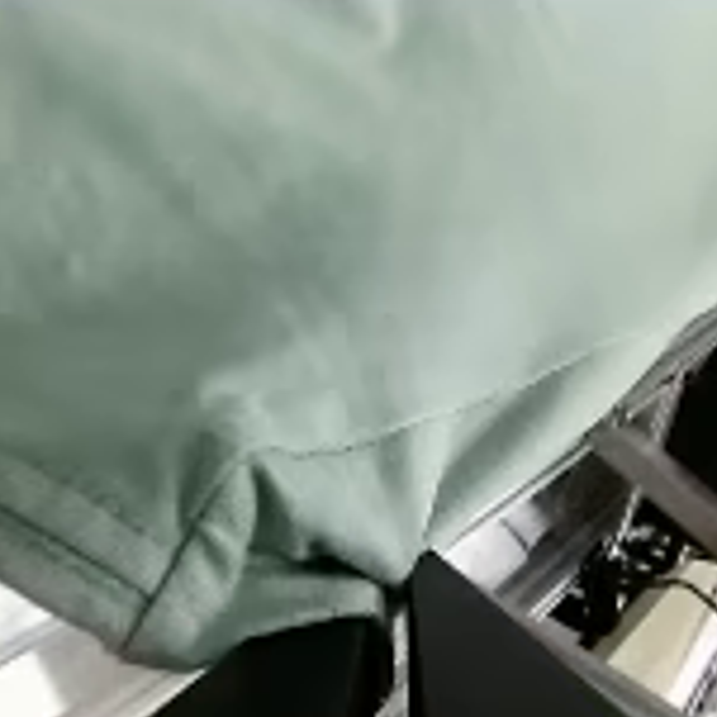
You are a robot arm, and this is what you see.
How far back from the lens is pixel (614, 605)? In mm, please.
About 735 millimeters from the camera.
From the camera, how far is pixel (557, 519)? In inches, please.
Close to 26.6 inches.
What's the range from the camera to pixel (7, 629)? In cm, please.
I'd estimate 29.7 centimeters.
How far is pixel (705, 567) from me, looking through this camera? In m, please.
Maybe 0.884 meters.
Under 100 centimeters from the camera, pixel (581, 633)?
yes
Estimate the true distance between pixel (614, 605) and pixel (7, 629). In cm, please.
Somewhere around 51.8 centimeters.
